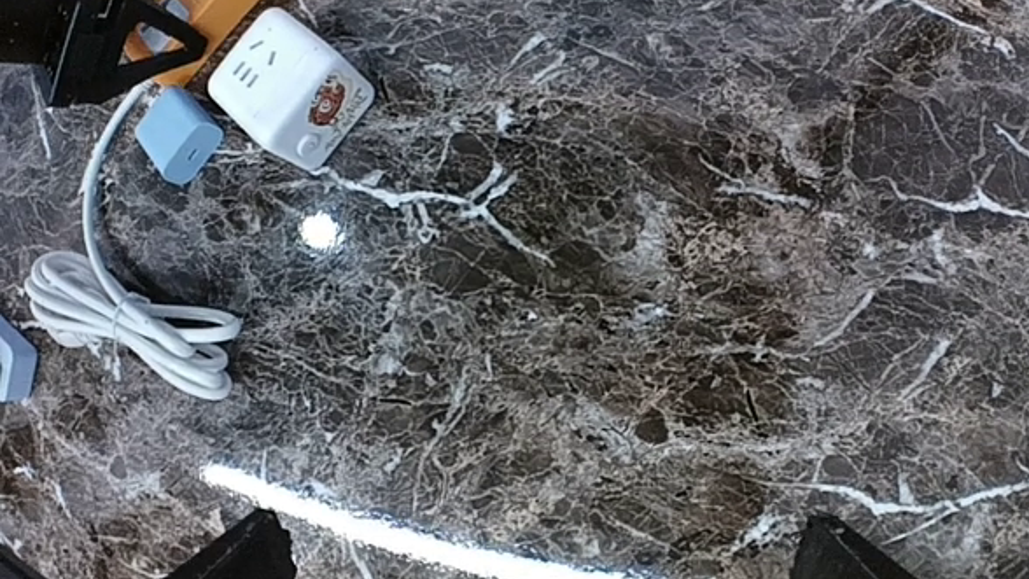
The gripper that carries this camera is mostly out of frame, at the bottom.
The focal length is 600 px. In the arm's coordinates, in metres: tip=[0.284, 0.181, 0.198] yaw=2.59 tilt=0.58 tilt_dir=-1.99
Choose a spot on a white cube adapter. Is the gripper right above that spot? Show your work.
White cube adapter: pixel (293, 93)
Spot straight below the gripper: (583, 412)
Offset right in the picture ≈ -0.128 m
Offset up in the picture ≈ 0.145 m
Picture right, in the arm's axes = (cos(yaw), sin(yaw)) = (cos(2.59), sin(2.59)) = (-0.852, 0.524)
Picture up, in the arm's axes = (-sin(yaw), cos(yaw)) = (-0.524, -0.852)
Move = offset right × picture right + offset up × picture up = -0.128 × (-0.852, 0.524) + 0.145 × (-0.524, -0.852) = (0.033, -0.191) m
Goal = tip + move = (0.284, 0.181) + (0.033, -0.191) = (0.317, -0.010) m
Distance to move = √(0.033² + (-0.191)²) = 0.194 m
Lined up (within 0.02 m)? 0.194 ≥ 0.02, so no
